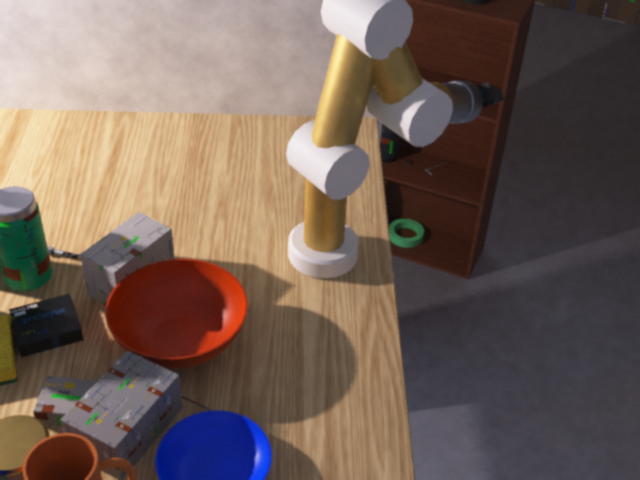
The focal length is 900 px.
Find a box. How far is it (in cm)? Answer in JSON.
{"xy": [45, 325], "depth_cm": 119.6}
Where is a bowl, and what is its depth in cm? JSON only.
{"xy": [177, 312], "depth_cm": 124.8}
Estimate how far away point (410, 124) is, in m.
1.160
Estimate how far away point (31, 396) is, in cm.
113.6
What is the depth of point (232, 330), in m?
1.199
